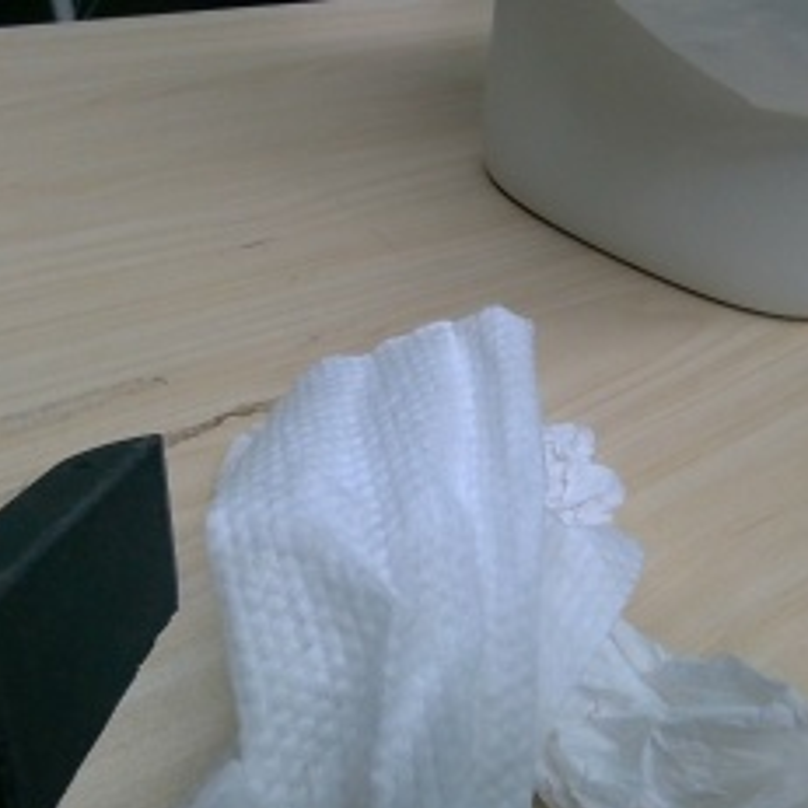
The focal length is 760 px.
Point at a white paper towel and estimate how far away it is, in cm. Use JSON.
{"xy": [424, 564], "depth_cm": 13.0}
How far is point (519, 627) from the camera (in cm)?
13.6
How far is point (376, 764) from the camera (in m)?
0.111
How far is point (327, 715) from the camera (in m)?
0.120
